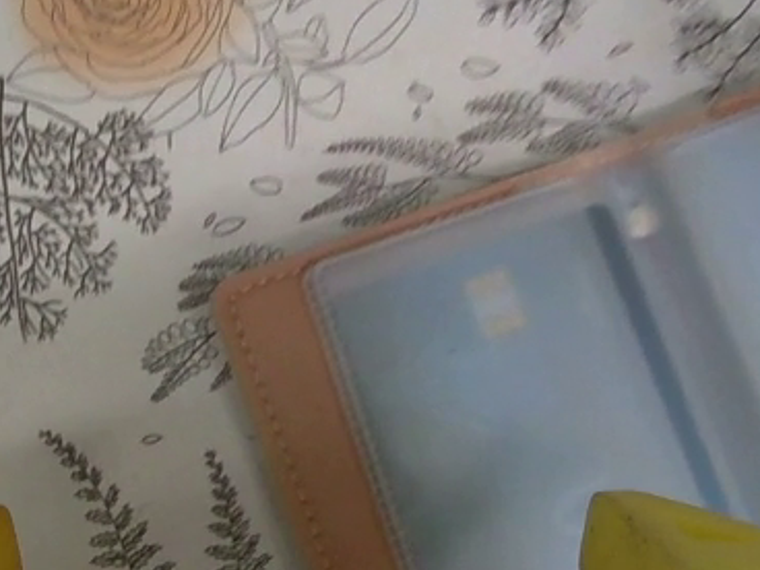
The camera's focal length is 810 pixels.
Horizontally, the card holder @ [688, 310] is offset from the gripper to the right.
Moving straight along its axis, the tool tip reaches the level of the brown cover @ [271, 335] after 0.046 m.
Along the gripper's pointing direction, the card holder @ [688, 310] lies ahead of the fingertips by 0.053 m.
